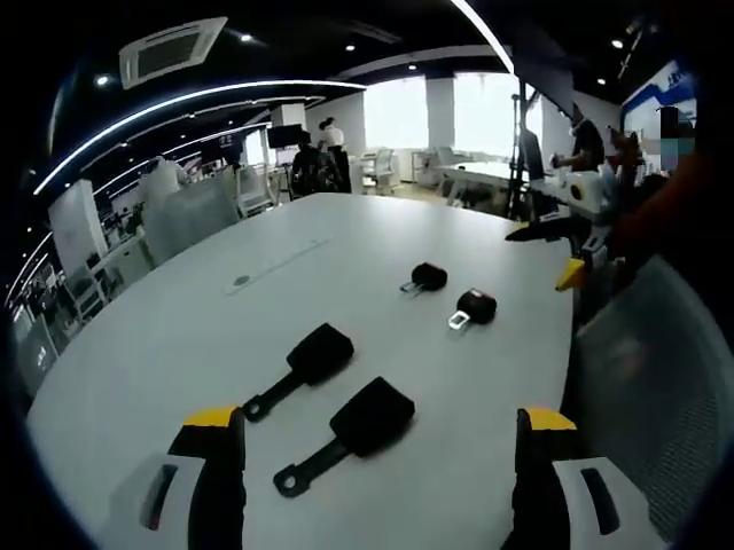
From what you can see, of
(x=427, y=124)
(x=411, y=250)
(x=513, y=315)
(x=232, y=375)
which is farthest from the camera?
(x=427, y=124)

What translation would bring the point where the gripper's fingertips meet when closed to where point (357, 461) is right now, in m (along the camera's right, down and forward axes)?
(-0.024, 0.101, 0.074)

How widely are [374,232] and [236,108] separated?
20.408ft

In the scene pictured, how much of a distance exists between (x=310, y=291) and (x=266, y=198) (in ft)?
8.945

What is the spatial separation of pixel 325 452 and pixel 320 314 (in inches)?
8.69

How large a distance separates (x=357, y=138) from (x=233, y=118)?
3.459 m

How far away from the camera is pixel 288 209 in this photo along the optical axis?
1013 mm

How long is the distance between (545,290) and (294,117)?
6.502 meters

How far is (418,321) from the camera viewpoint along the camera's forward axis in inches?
13.72

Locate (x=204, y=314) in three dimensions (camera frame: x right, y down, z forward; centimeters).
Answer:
(-34.5, 4.4, 39.0)

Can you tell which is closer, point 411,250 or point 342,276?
point 342,276

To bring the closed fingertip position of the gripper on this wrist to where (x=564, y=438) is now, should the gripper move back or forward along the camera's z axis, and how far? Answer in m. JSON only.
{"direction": "back", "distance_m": 0.057}

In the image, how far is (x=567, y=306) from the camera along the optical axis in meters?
0.341

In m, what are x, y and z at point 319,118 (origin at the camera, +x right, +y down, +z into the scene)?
(-1.549, -4.515, 4.991)

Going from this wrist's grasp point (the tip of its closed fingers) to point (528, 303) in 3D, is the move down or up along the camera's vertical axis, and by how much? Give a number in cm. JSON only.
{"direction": "up", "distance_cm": 4.0}

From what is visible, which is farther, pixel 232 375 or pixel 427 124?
pixel 427 124

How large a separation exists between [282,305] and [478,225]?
598 mm

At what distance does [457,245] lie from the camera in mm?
558

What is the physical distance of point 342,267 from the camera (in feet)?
1.637

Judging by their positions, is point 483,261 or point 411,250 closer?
point 483,261

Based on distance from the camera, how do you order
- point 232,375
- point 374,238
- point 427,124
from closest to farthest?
point 232,375, point 374,238, point 427,124

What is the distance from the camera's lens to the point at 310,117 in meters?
5.119

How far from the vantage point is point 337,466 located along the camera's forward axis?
18.4cm

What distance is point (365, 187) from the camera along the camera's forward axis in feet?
13.755

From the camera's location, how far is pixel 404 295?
1.328ft

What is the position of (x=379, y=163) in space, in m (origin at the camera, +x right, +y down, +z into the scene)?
(-0.001, -2.340, 3.962)

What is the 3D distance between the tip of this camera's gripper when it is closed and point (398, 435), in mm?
128
